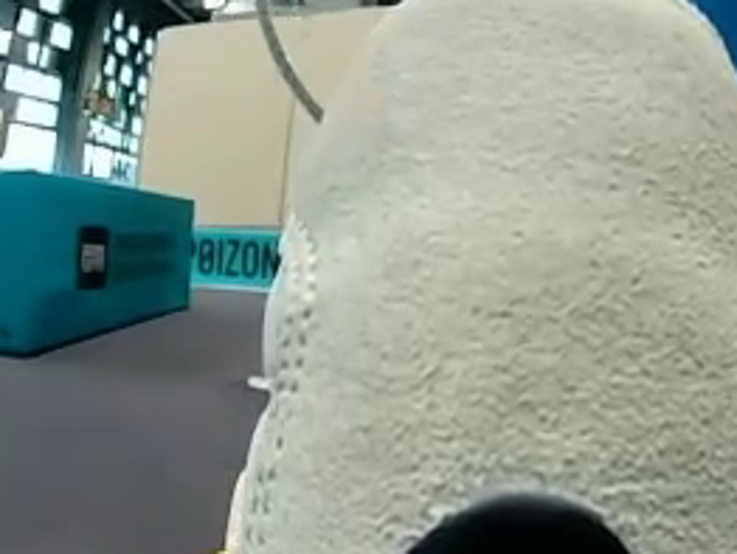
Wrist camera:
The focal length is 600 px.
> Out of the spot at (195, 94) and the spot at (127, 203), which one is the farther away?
spot at (195, 94)
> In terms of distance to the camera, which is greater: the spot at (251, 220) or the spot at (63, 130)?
spot at (63, 130)
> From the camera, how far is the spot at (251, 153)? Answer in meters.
2.57
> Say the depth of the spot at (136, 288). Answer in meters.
0.60
